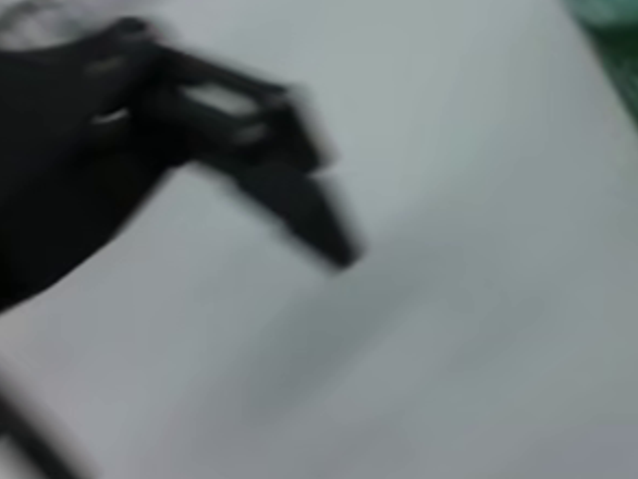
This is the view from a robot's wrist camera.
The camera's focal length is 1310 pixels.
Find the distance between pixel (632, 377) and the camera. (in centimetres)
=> Approximately 38cm.
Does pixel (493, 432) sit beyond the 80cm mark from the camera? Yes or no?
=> No.
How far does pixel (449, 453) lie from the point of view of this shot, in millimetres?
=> Approximately 407mm.
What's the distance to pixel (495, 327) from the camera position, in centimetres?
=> Approximately 43cm.
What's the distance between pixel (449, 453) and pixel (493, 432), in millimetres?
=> Approximately 15mm.
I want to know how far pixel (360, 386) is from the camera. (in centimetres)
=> Approximately 45cm.
